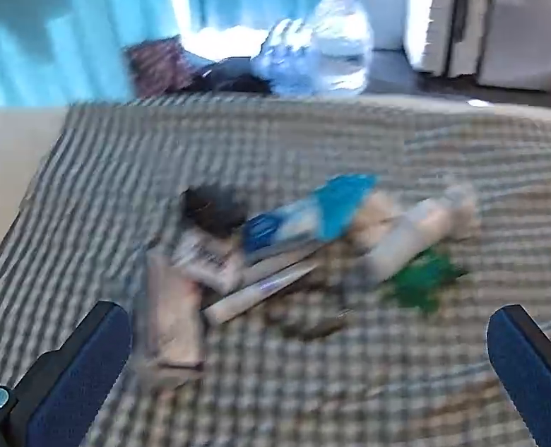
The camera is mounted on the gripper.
What's the z-distance of the spot at pixel x=70, y=202 from the camera in cm? Tell me briefly.
52.0 centimetres or so.
Compute the depth of the spot at pixel x=456, y=8 in camera coordinates. Give it in cm. Tell me briefly.
Depth: 149.1 centimetres.
Need depth of the spot at pixel x=506, y=172 from the camera. Give it in cm. Tell me briefly.
48.9 centimetres from the camera.
